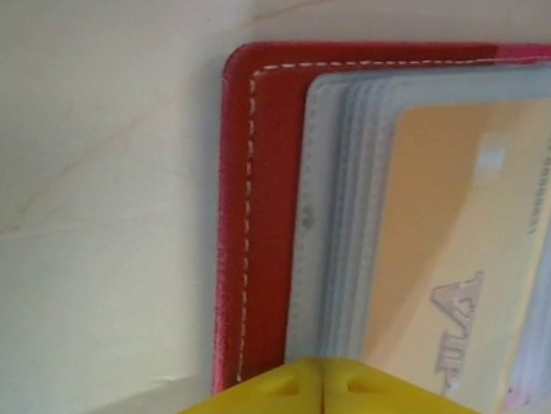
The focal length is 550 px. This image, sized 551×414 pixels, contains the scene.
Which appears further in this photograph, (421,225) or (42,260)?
(421,225)

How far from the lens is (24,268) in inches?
2.77

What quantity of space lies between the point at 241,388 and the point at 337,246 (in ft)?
0.083

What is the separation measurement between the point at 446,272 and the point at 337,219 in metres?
0.033

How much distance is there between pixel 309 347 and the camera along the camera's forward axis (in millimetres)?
93

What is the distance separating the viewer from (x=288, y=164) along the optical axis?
7.8 cm

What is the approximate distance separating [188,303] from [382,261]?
0.033 metres

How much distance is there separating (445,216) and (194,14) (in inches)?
2.24

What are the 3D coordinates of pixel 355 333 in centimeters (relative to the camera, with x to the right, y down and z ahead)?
(1.4, 2.2, 9.6)

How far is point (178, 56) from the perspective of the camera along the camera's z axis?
0.071 metres

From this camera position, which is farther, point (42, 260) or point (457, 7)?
point (457, 7)

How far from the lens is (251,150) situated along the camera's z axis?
0.075 metres

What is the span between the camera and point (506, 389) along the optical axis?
0.139 m

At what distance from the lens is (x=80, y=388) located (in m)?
0.081

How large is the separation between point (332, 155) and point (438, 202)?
0.027 metres

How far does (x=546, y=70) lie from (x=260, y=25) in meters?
0.063

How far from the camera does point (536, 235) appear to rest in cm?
12.2

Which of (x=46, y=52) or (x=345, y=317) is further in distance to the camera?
(x=345, y=317)

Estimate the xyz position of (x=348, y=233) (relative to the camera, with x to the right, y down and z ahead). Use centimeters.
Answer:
(1.2, 0.4, 8.6)

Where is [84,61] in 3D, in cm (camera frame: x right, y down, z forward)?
(-2.2, -1.7, 6.5)

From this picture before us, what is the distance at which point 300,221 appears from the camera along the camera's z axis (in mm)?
82
